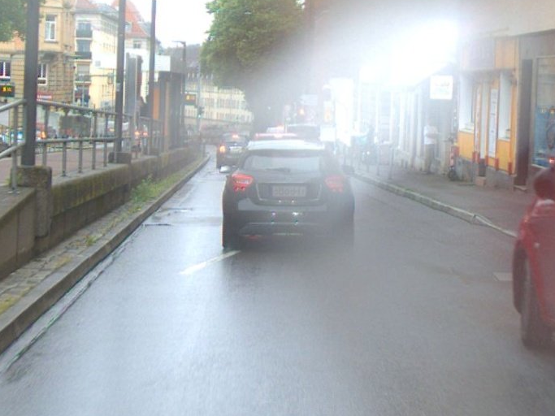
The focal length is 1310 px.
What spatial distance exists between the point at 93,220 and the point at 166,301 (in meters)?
7.46

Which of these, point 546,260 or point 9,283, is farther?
point 9,283

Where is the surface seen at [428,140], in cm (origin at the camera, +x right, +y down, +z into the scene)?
(512, -219, 4433)

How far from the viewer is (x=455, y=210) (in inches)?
1012

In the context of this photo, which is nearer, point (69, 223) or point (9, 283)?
point (9, 283)

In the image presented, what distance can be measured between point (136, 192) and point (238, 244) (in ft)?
33.7

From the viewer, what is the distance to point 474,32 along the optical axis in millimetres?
35083

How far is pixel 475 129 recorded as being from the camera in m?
37.2

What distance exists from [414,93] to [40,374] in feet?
144

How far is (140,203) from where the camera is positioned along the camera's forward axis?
2286 cm

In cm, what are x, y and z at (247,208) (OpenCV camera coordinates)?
(-38, 0, 1665)

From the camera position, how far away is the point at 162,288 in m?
12.6

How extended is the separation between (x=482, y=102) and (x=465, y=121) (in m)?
3.65

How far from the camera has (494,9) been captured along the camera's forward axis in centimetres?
3537

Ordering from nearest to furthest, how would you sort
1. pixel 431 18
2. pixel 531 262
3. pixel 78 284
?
pixel 531 262, pixel 78 284, pixel 431 18

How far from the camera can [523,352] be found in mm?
8935

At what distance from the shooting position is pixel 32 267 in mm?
12693

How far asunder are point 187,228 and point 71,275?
796 cm

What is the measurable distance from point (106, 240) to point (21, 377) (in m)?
8.41

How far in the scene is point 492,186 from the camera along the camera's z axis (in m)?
32.9

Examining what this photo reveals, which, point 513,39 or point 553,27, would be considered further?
point 513,39

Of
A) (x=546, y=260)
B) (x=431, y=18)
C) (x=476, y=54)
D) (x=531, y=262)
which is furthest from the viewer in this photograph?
(x=431, y=18)

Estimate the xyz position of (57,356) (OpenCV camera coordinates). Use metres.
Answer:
(-1.46, 0.93, 8.74)
